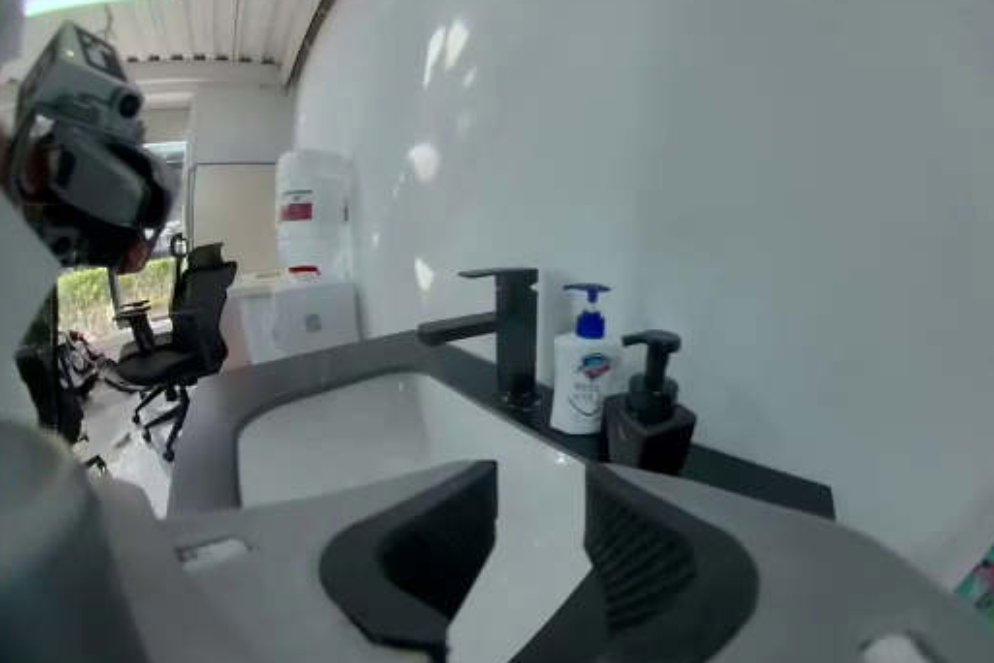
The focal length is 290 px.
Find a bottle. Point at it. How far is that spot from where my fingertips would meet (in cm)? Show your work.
Where the fingertips would meet: pixel (521, 449), depth ≈ 10.7 cm
Bottle: pixel (584, 357), depth ≈ 29.3 cm
Forward = object depth - fingertip depth = 29.3 - 10.7 = 18.6 cm
Right of the fingertips ≈ 5.2 cm
Down from the fingertips ≈ -0.6 cm
Total distance = √(forward² + right² + down²) = √(18.6² + 5.2² + (-0.6)²) = 19.3 cm
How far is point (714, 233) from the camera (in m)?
0.26
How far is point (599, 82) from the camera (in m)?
0.31
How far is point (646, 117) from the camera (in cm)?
28.3
